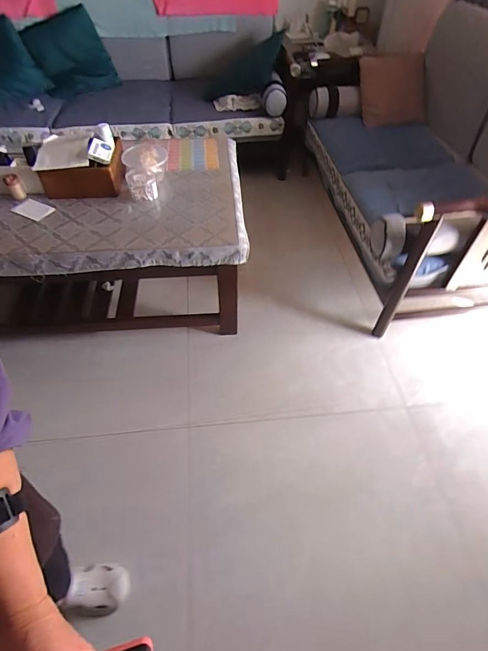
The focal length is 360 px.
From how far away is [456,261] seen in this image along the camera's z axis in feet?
3.834

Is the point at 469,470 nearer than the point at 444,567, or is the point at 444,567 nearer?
the point at 444,567

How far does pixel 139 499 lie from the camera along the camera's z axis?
104.3cm

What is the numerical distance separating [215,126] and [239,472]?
1716 mm

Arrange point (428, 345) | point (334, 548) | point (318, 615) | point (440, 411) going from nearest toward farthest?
point (318, 615), point (334, 548), point (440, 411), point (428, 345)

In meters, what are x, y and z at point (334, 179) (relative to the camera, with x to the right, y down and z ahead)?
(0.413, -0.667, 1.647)

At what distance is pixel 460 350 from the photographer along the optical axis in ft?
4.264

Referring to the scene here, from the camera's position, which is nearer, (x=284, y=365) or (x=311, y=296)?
(x=284, y=365)

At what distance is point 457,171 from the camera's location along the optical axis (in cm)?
152.1

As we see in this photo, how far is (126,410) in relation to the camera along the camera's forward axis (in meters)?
1.217

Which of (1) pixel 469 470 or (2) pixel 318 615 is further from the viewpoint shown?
(1) pixel 469 470

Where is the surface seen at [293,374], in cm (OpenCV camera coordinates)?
(17.5, 17.6, 126.7)

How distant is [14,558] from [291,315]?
3.955ft

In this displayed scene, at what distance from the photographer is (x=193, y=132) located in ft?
6.295

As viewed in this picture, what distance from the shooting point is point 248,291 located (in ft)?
5.491

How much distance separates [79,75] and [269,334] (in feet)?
6.989

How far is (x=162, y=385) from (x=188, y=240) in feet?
1.703

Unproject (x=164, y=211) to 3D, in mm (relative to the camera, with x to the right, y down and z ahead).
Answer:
(-291, -417, 1307)

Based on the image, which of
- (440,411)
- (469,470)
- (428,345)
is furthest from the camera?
(428,345)

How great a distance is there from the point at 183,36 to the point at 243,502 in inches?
106.58

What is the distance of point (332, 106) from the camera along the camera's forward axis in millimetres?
1832

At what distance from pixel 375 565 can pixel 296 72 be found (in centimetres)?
201.6

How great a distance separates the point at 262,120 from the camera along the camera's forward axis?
1.840 meters
